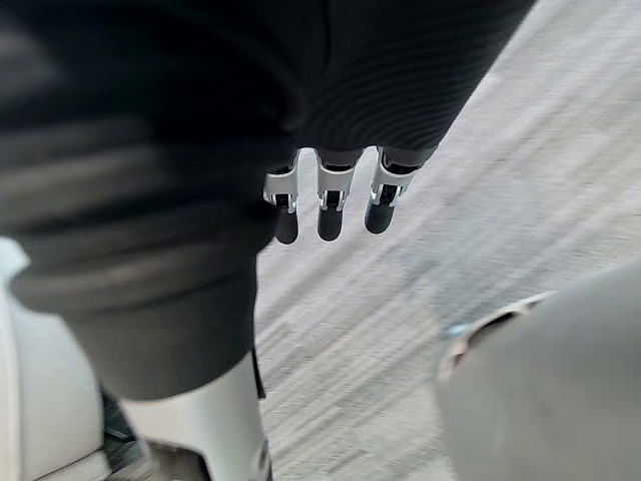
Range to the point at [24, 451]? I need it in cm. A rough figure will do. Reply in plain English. I'd estimate 53 cm.
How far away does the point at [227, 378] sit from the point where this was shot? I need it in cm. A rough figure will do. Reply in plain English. The depth is 6 cm.
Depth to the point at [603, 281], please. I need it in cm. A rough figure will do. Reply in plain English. It's 16 cm away.
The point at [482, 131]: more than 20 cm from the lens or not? Yes.
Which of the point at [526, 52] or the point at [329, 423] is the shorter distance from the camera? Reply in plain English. The point at [526, 52] is nearer the lens.
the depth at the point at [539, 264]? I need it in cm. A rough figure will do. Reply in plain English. The camera is 48 cm from the point at [539, 264].
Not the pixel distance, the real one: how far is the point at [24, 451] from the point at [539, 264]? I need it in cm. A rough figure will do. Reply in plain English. I'd say 93 cm.
